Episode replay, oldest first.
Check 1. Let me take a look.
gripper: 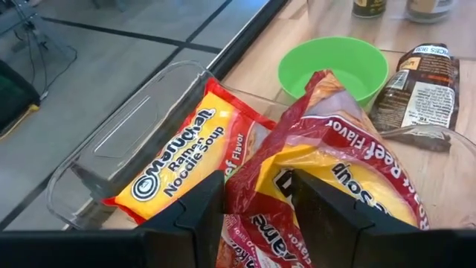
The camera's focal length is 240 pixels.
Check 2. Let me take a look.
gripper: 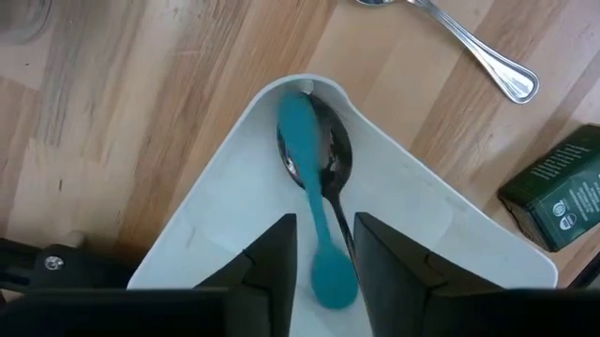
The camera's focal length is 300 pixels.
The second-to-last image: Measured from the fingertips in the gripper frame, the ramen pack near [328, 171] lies 28 mm to the right, 6 mm up and 5 mm back.
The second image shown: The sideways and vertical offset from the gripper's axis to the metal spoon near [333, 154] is 8 mm to the right and 4 mm up.
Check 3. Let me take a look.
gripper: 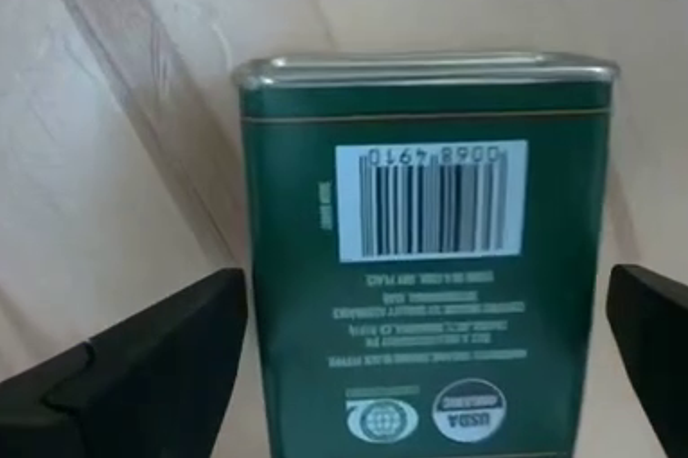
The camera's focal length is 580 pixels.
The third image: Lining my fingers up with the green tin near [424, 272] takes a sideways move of 4 mm to the left.
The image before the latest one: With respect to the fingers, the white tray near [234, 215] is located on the left.
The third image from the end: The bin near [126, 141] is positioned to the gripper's left.
